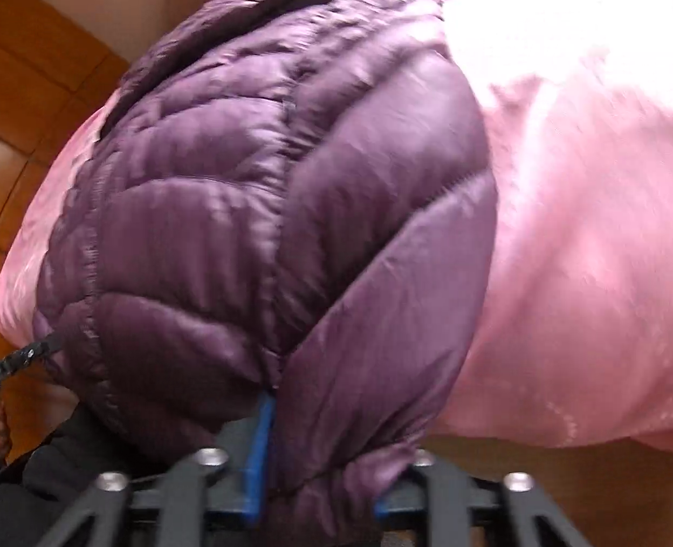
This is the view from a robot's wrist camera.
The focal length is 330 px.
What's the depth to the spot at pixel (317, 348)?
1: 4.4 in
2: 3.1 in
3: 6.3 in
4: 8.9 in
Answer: 2
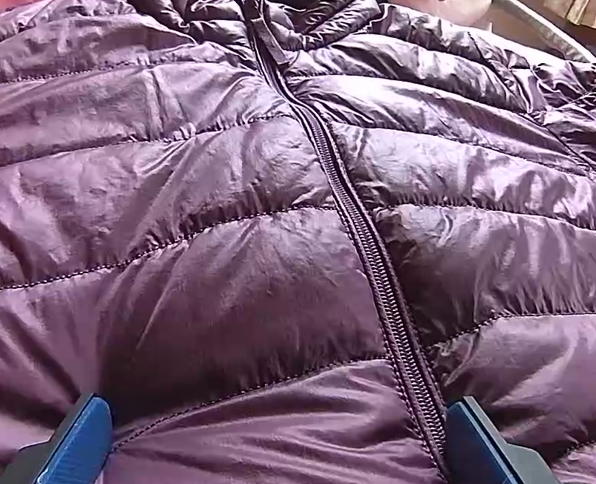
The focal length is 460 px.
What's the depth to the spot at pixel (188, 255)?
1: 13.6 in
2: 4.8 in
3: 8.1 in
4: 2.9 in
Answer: 2
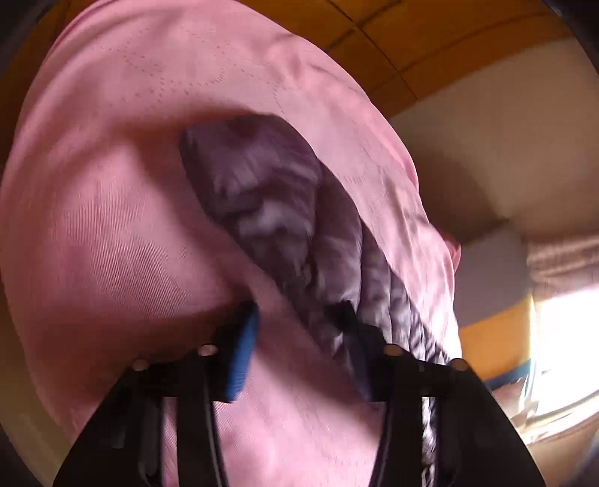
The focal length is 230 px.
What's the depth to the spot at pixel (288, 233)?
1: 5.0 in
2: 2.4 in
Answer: 1
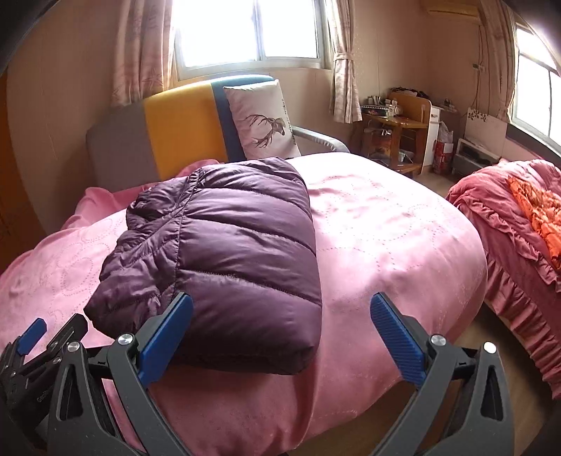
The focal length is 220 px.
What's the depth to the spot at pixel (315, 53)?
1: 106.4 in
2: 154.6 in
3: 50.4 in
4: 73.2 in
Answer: 3
